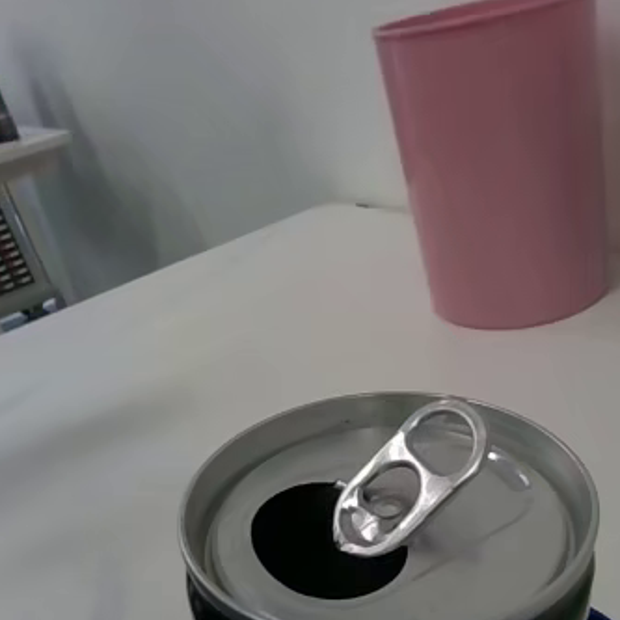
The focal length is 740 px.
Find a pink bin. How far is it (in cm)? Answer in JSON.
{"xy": [498, 134], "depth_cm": 49.2}
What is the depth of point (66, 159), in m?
1.989
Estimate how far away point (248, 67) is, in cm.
101.1
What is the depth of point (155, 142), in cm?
141.6
